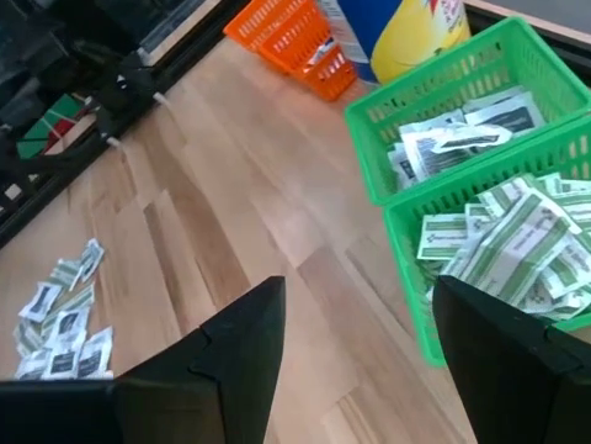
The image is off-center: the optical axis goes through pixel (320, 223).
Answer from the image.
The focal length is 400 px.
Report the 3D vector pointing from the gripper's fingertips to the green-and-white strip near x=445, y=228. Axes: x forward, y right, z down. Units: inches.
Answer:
(6.1, 2.7, -0.5)
